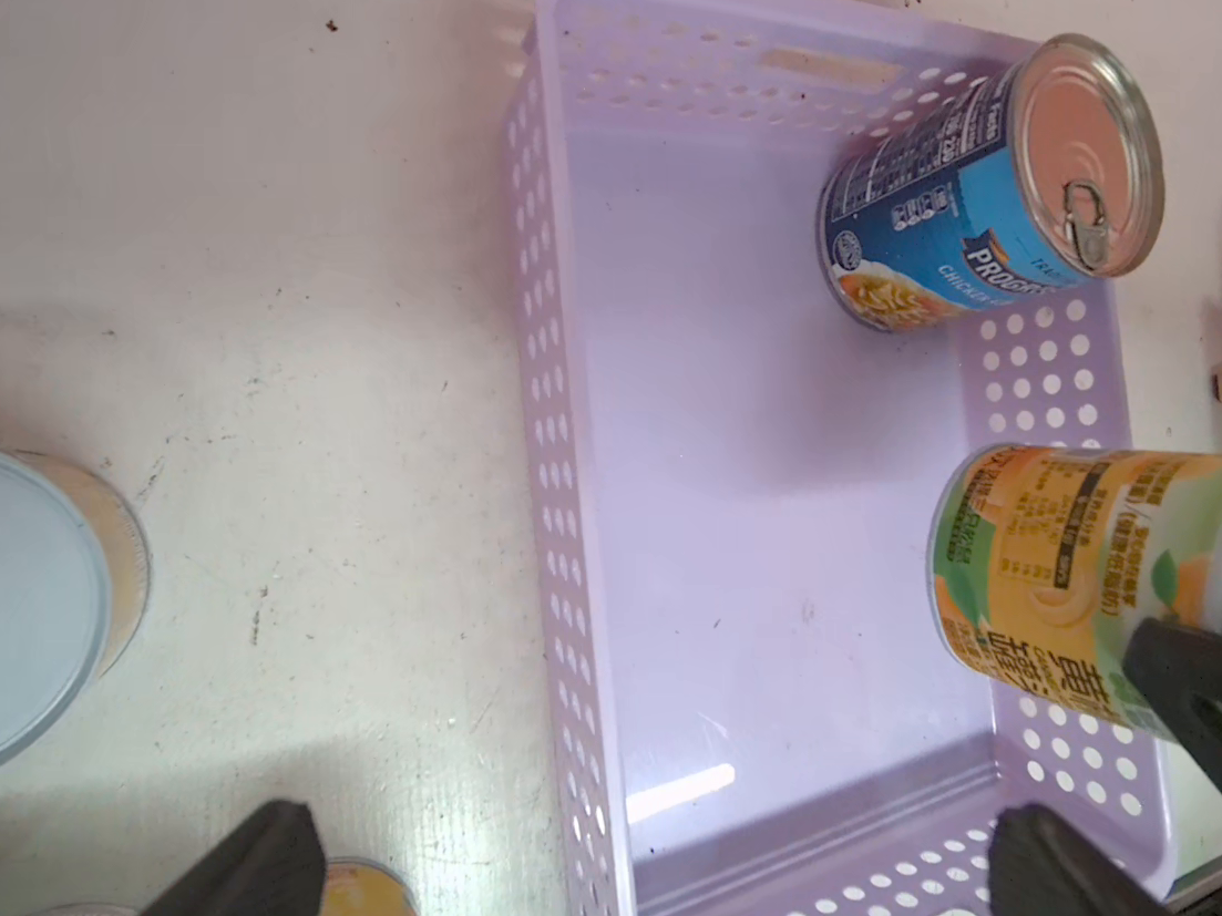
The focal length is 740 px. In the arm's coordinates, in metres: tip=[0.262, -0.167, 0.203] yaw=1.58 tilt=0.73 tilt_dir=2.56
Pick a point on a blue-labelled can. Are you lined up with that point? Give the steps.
Blue-labelled can: at (943, 233)
Going straight down, the gripper lands at: (409, 638)
Error right in the image ~ 0.185 m
Error up in the image ~ 0.144 m
Image right, in the arm's axes = (cos(yaw), sin(yaw)) = (cos(1.58), sin(1.58)) = (-0.009, 1.000)
Image up, in the arm's axes = (-sin(yaw), cos(yaw)) = (-1.000, -0.009)
Move = error right * image right + error up * image up = 0.185 * (-0.009, 1.000) + 0.144 * (-1.000, -0.009) = (-0.146, 0.184) m
Goal = tip + move = (0.262, -0.167) + (-0.146, 0.184) = (0.116, 0.017) m
Length of the move = sqrt((-0.146)**2 + 0.184**2) = 0.235 m
Lined up (within 0.02 m)? 0.235 >= 0.02, so no
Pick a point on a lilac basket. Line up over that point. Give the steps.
Lilac basket: at (736, 521)
Going straight down, the gripper lands at: (409, 638)
Error right in the image ~ 0.136 m
Error up in the image ~ 0.039 m
Image right, in the arm's axes = (cos(yaw), sin(yaw)) = (cos(1.58), sin(1.58)) = (-0.009, 1.000)
Image up, in the arm's axes = (-sin(yaw), cos(yaw)) = (-1.000, -0.009)
Move = error right * image right + error up * image up = 0.136 * (-0.009, 1.000) + 0.039 * (-1.000, -0.009) = (-0.040, 0.136) m
Goal = tip + move = (0.262, -0.167) + (-0.040, 0.136) = (0.222, -0.031) m
Length of the move = sqrt((-0.040)**2 + 0.136**2) = 0.142 m
Lined up to begin with (within 0.02 m)? 0.142 >= 0.02, so no
